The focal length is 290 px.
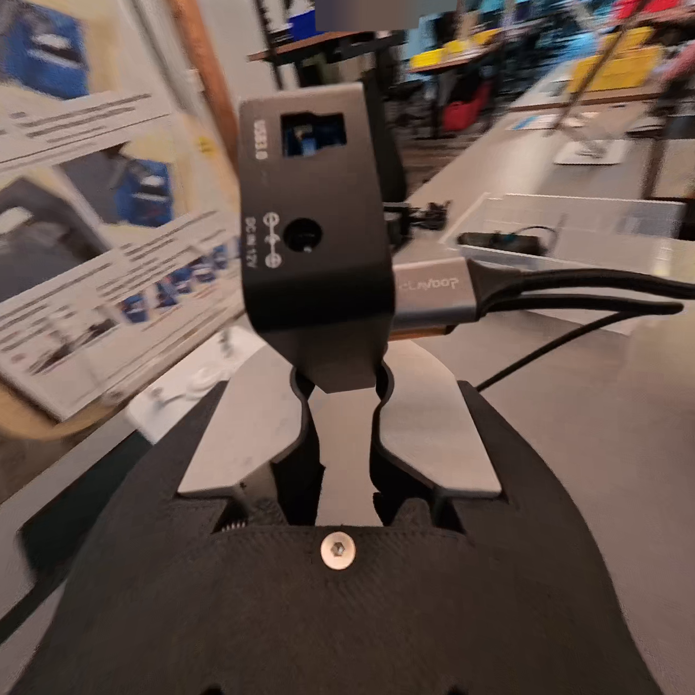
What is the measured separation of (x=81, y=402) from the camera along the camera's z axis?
28.8 centimetres

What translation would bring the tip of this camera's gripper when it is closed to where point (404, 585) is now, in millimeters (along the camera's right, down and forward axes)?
(9, 47, -98)

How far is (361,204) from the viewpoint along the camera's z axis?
50mm

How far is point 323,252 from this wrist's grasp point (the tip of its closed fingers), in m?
0.096

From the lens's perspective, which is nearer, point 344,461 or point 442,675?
point 442,675

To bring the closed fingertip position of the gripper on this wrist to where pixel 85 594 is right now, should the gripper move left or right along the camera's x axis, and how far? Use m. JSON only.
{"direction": "left", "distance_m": 0.043}

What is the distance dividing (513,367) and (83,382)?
497 mm

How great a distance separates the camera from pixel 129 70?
0.957 ft

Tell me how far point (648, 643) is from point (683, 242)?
2.095 feet

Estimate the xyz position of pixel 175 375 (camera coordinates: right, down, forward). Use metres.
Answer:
(-0.298, 0.049, 0.505)

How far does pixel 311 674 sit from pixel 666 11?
9.069 ft

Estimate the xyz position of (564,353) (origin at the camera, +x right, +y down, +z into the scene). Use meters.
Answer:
(0.302, 0.009, 0.406)

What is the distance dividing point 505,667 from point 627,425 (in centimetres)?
41.4

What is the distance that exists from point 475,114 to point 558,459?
502.9 cm

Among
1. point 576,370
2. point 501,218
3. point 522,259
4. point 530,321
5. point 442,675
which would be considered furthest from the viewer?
point 501,218

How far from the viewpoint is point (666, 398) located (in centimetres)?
34.1

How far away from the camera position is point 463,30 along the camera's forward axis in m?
3.343

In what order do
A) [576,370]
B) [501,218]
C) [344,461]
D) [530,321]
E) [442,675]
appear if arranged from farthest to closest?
[501,218] → [530,321] → [576,370] → [344,461] → [442,675]

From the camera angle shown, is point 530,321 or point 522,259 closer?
point 522,259

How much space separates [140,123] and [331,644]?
1.437 feet

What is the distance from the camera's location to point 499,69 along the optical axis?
3.549 metres

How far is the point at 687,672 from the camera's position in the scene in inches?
8.09

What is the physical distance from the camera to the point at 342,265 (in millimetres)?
48

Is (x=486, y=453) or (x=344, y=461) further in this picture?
(x=344, y=461)

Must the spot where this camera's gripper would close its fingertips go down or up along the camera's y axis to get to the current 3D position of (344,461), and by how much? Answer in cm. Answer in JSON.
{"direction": "down", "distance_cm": 14.8}

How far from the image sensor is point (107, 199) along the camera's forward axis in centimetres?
29.6

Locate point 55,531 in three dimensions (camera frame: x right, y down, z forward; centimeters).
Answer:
(-35.6, 22.4, 35.5)
